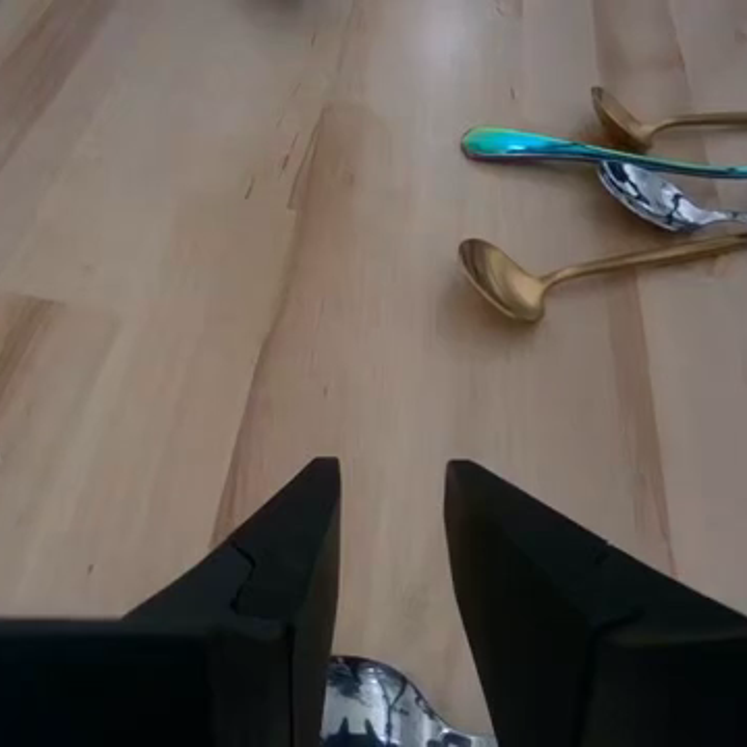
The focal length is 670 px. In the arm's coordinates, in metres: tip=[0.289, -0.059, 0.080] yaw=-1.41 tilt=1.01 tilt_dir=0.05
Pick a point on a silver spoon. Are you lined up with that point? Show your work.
Silver spoon: pixel (378, 704)
Spot straight below the gripper: (326, 645)
Gap right in the picture: about 0.013 m
Gap up in the picture: about -0.015 m
Picture right, in the arm's axes = (cos(yaw), sin(yaw)) = (cos(-1.41), sin(-1.41)) = (0.160, -0.987)
Picture up, in the arm's axes = (-sin(yaw), cos(yaw)) = (0.987, 0.160)
Move = gap right * picture right + gap up * picture up = 0.013 * (0.160, -0.987) + (-0.015) * (0.987, 0.160) = (-0.013, -0.015) m
Goal = tip + move = (0.289, -0.059) + (-0.013, -0.015) = (0.276, -0.074) m
Distance to move = sqrt((-0.013)^2 + (-0.015)^2) = 0.01985 m
Lined up (within 0.02 m)? 0.01985 < 0.02, so yes
